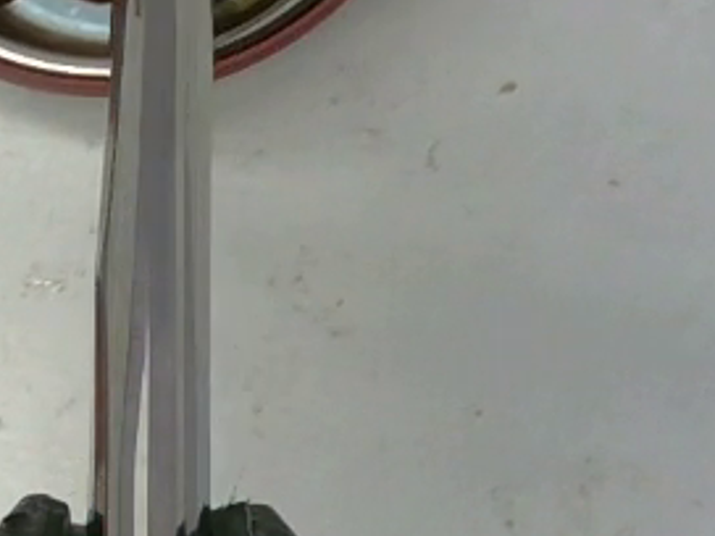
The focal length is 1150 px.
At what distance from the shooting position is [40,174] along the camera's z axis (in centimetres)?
32.9

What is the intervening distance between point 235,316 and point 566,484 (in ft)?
0.381

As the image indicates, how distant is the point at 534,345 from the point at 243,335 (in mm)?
89

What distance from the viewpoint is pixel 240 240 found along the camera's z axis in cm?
34.0

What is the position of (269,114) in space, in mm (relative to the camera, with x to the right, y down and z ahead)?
(-27, -45, 340)

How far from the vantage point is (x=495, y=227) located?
1.161 feet

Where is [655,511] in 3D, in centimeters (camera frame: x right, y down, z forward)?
(9.1, 7.7, 37.1)

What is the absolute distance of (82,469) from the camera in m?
0.337

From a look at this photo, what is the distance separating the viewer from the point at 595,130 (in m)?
0.356

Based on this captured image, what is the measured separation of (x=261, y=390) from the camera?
34.6 cm

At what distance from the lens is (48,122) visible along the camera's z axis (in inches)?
12.91

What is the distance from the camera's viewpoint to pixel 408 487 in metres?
0.357

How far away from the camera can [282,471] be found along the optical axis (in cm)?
34.9

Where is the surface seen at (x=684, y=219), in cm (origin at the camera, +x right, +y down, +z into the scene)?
(9.5, -1.4, 36.4)
